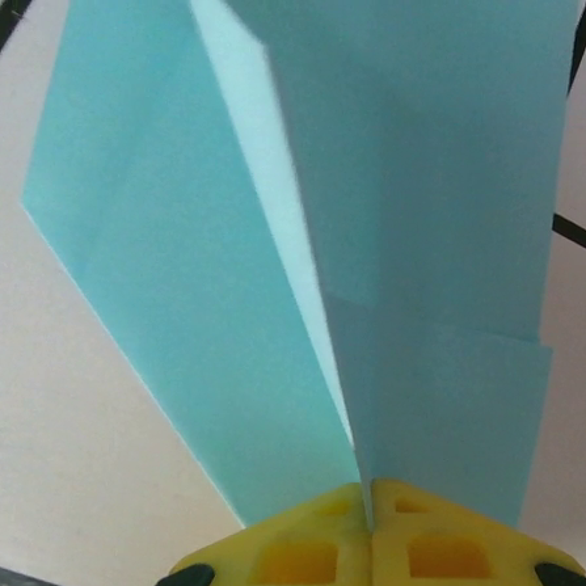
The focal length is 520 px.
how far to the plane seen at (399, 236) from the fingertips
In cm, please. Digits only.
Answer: 5
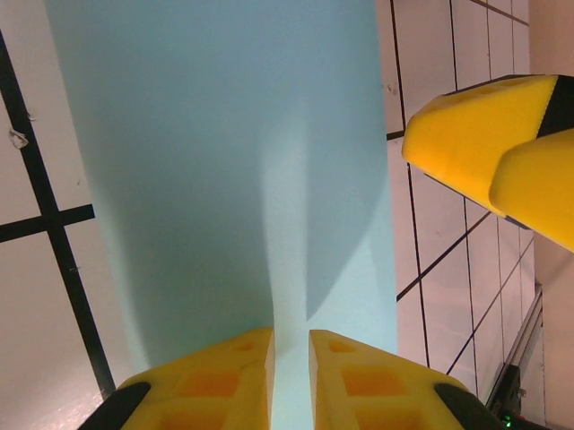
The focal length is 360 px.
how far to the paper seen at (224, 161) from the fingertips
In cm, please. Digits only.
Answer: 7
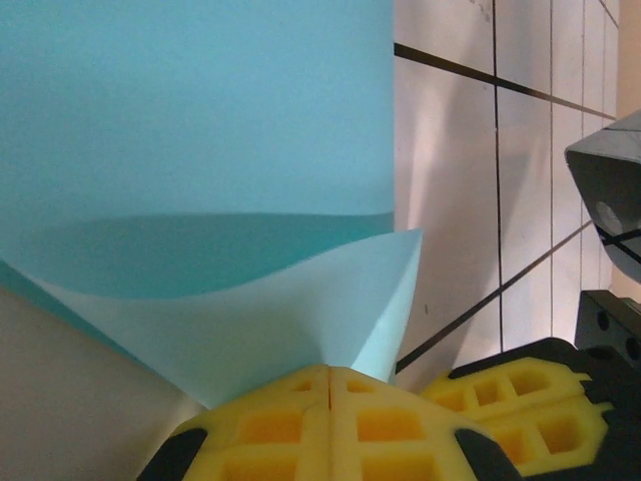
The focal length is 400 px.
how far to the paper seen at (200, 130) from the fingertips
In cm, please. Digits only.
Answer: 6
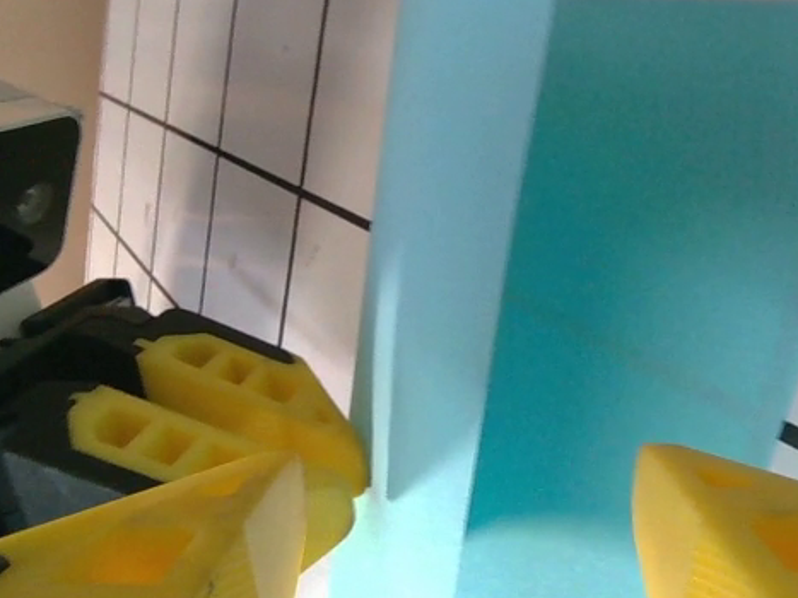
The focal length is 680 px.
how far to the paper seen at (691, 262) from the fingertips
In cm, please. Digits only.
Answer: 7
